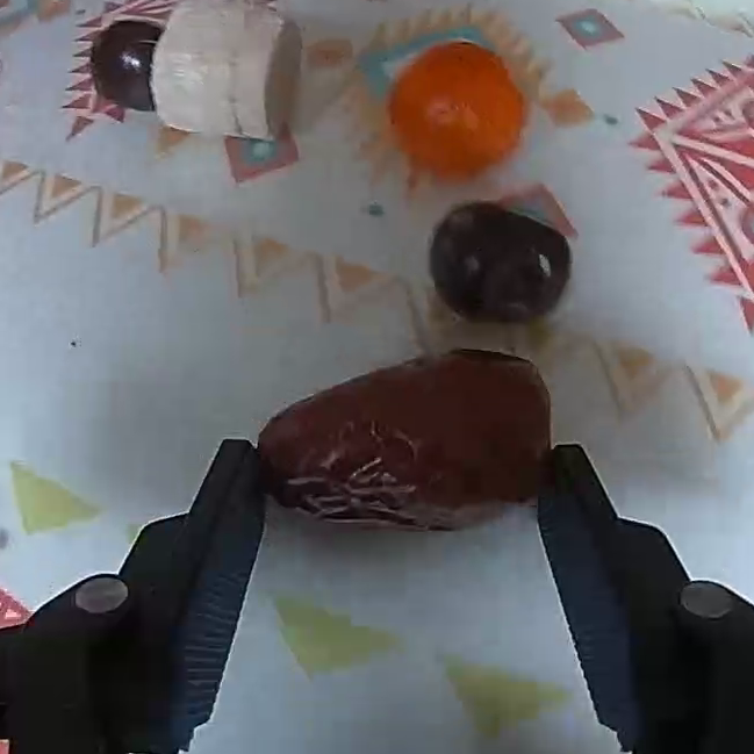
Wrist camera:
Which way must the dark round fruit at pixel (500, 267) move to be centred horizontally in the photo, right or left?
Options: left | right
left
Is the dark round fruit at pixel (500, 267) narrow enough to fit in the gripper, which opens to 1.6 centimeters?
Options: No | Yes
No
